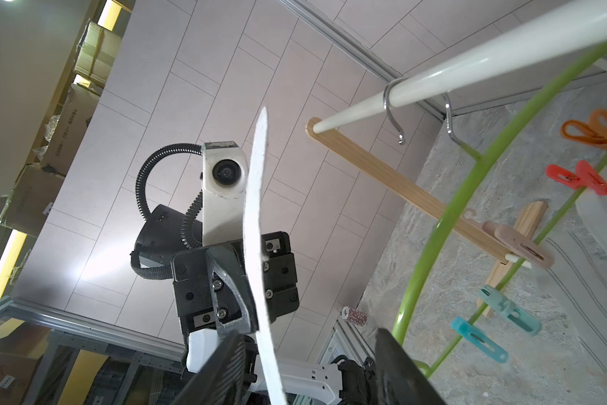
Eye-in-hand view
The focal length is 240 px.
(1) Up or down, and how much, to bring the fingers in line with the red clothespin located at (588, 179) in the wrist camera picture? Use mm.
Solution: 10 mm up
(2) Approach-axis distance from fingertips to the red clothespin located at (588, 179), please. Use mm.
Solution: around 134 mm
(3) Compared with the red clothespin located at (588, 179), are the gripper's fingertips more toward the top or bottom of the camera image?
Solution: bottom
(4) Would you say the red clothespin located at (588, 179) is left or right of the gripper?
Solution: right
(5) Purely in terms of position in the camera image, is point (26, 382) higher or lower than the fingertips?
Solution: lower
